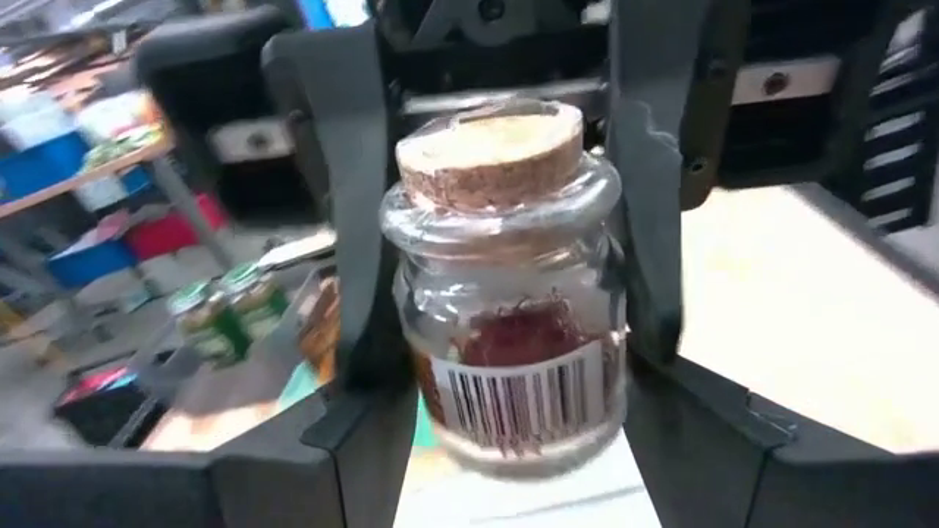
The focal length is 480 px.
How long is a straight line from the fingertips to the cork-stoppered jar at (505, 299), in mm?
The fingertips are 45 mm from the cork-stoppered jar at (505, 299).
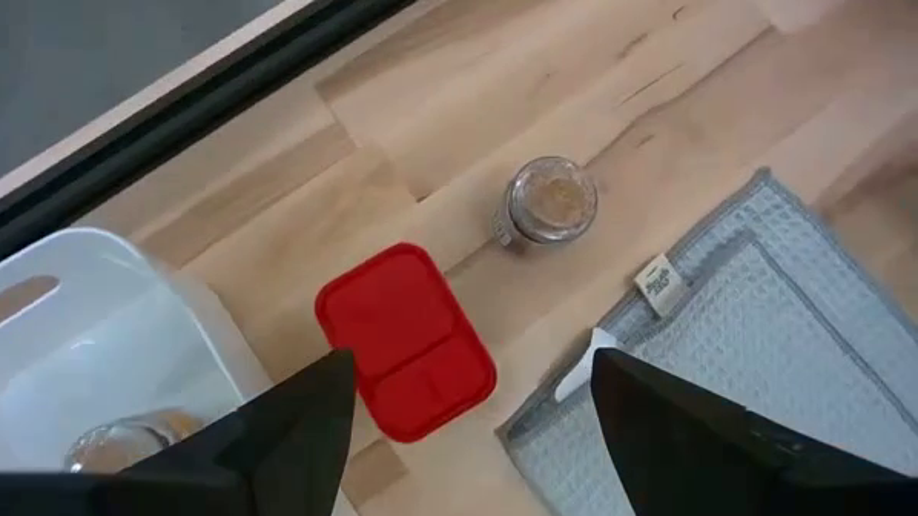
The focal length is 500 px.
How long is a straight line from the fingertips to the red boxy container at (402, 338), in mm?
The fingertips are 74 mm from the red boxy container at (402, 338).
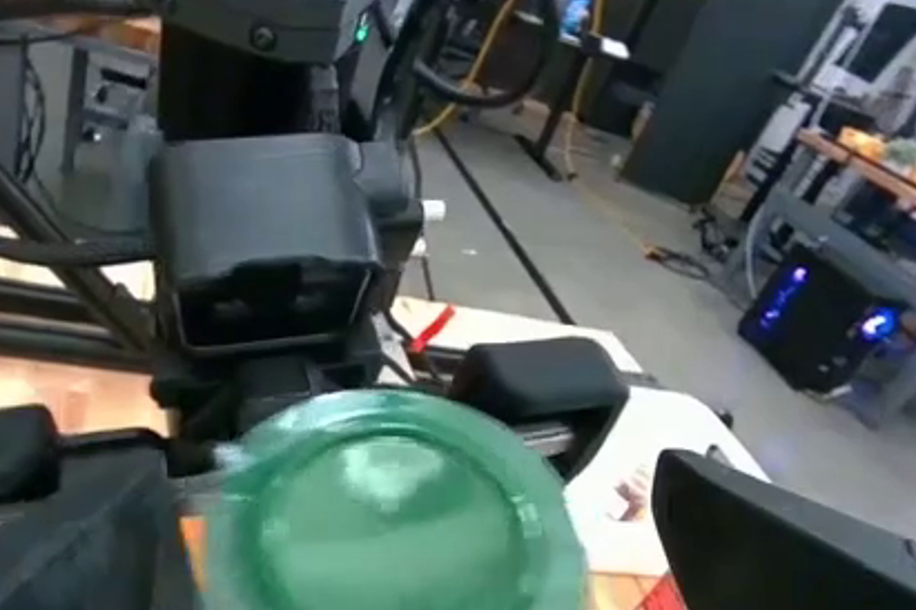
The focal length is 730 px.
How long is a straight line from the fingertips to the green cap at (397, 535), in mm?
The fingertips are 22 mm from the green cap at (397, 535).
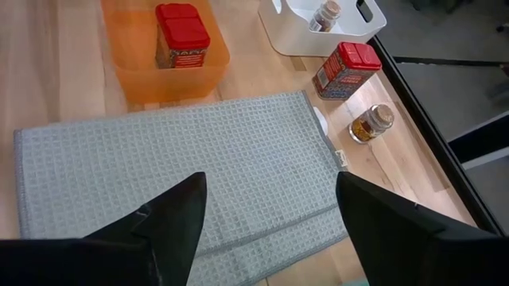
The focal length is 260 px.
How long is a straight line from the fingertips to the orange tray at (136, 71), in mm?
The fingertips are 217 mm from the orange tray at (136, 71).
